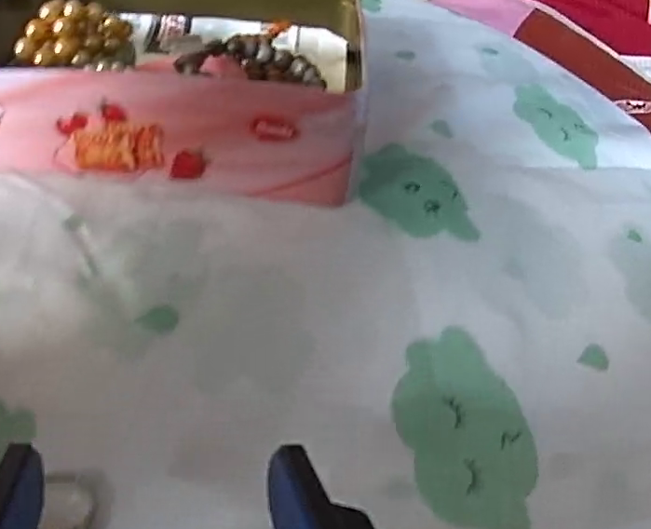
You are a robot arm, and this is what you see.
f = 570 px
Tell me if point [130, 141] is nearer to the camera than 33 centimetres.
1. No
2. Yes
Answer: 2
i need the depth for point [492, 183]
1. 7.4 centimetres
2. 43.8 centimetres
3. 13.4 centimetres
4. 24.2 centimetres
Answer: 4
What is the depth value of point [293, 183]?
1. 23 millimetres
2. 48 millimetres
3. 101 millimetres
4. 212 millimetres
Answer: 4
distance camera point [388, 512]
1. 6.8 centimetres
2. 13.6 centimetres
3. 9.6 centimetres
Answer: 2
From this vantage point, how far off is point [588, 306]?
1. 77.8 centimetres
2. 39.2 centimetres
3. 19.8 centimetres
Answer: 3
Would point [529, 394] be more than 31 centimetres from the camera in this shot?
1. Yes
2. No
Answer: 2
